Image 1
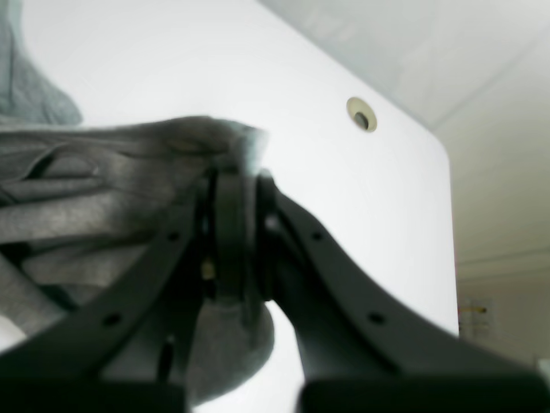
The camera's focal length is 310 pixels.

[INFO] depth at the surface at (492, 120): 68 centimetres
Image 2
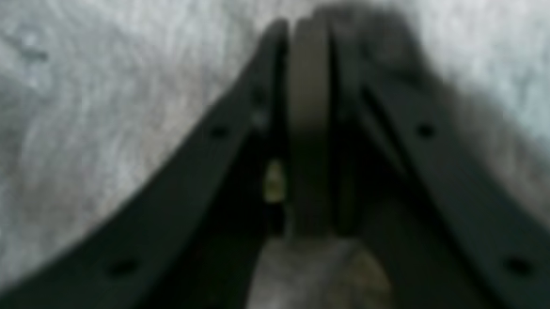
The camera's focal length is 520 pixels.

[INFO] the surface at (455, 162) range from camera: 7 centimetres
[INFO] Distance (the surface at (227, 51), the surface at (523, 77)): 7 centimetres
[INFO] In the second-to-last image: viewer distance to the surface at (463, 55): 58 centimetres
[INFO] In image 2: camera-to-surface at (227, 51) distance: 12 centimetres
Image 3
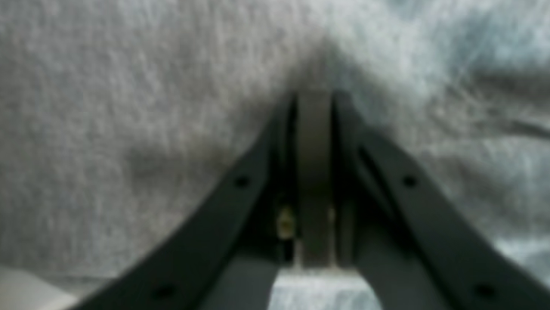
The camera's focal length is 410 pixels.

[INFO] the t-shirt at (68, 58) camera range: 14 centimetres
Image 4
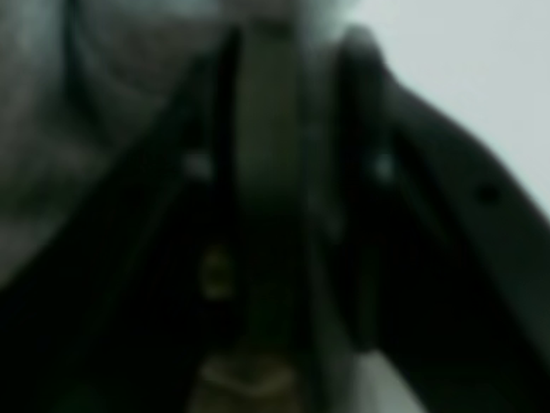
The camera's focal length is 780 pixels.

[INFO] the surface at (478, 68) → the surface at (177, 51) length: 5 centimetres
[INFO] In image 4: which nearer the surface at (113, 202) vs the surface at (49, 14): the surface at (113, 202)
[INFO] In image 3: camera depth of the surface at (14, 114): 15 centimetres
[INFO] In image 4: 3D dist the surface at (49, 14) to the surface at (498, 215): 8 centimetres
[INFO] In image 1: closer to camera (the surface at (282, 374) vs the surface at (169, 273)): the surface at (169, 273)
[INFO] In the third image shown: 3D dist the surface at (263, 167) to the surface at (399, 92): 5 centimetres
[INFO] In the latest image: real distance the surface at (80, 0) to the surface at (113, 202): 5 centimetres
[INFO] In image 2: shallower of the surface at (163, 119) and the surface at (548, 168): the surface at (548, 168)
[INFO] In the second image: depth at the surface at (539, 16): 9 centimetres
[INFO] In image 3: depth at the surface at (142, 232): 15 centimetres
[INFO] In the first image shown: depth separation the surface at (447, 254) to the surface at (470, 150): 23 centimetres
